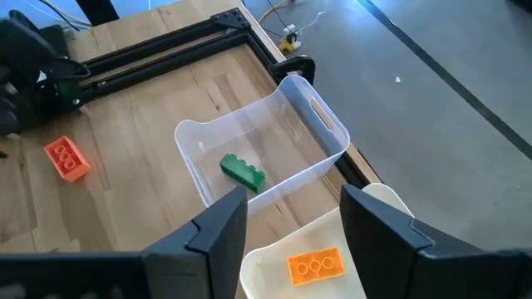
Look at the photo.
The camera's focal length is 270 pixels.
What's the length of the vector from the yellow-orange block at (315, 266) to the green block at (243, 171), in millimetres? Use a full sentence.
Taking depth into account, the yellow-orange block at (315, 266) and the green block at (243, 171) are 149 mm apart.
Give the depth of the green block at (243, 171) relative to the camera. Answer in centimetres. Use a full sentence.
The estimated depth of the green block at (243, 171) from the camera is 36.6 cm.
